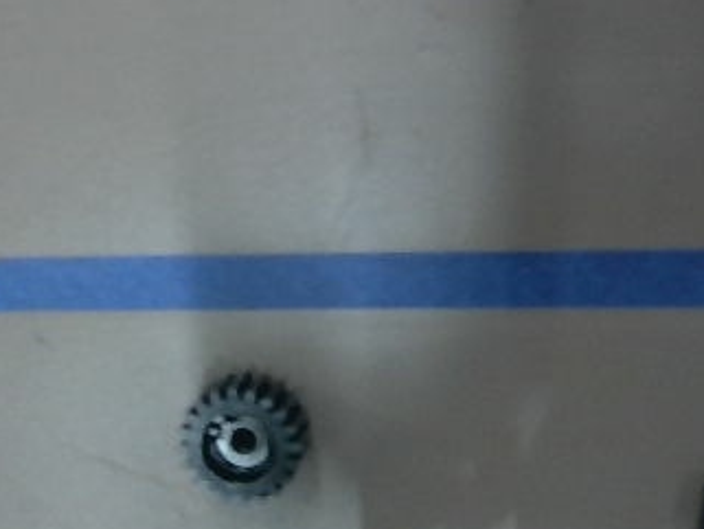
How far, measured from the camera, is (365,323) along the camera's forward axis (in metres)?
0.179

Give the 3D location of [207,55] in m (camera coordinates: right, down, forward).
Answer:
(-0.025, -0.035, 0.175)

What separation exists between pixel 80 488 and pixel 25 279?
0.041m

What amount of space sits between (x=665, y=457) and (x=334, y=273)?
0.217 feet

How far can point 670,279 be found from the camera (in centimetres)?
17.2

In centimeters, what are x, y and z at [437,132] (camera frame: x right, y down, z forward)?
(1.4, -2.2, 17.3)

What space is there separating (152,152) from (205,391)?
4.4 centimetres

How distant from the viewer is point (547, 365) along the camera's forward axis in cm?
17.6

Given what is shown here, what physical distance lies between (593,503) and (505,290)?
42 millimetres

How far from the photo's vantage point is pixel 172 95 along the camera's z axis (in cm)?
17.7

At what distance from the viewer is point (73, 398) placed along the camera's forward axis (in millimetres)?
187

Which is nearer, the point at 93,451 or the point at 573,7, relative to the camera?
the point at 573,7

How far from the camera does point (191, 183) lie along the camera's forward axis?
179mm

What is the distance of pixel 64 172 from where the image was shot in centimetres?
18.1

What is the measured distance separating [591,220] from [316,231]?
0.047 m

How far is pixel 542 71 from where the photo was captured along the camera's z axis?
0.556ft

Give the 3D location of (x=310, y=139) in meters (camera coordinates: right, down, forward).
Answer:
(-0.007, -0.021, 0.175)

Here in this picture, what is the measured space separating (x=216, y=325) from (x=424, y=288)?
0.038 metres

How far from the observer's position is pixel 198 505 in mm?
188
